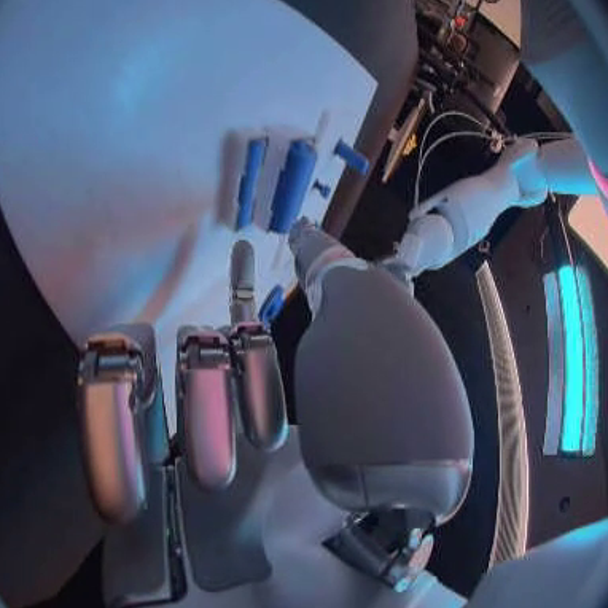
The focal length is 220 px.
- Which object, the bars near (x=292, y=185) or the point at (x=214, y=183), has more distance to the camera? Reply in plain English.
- For the bars near (x=292, y=185) versus the point at (x=214, y=183), the deeper object is the bars near (x=292, y=185).
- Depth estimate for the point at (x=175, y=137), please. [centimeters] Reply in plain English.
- From the viewpoint of this photo, the point at (x=175, y=137) is 7.4 cm away.
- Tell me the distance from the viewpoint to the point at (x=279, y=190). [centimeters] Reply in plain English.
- In camera coordinates, the point at (x=279, y=190) has a depth of 14.7 cm.
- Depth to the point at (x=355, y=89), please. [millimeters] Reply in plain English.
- The point at (x=355, y=89) sits 199 mm from the camera.
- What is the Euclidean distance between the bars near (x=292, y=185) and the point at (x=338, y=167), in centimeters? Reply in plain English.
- The segment joining the bars near (x=292, y=185) and the point at (x=338, y=167) has a length of 19.3 cm.
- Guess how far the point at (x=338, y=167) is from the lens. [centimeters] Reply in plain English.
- The point at (x=338, y=167) has a depth from the camera of 29.9 cm.
